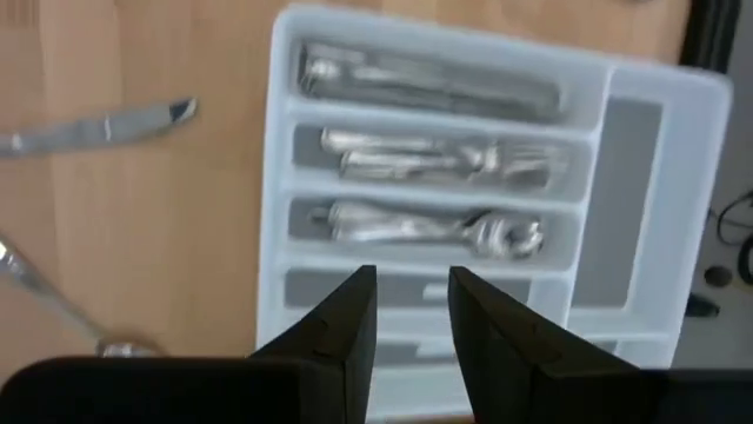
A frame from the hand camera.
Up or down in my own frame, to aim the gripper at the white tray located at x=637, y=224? In gripper coordinates, pointing straight at the white tray located at x=637, y=224 requires the gripper to move down.
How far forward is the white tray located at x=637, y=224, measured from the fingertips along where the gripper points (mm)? The approach-axis offset between the TCP and the white tray located at x=637, y=224 is 263 mm.
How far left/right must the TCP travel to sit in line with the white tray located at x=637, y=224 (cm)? The TCP must translate sideways to align with the white tray located at x=637, y=224, by 25.2 cm to the right.
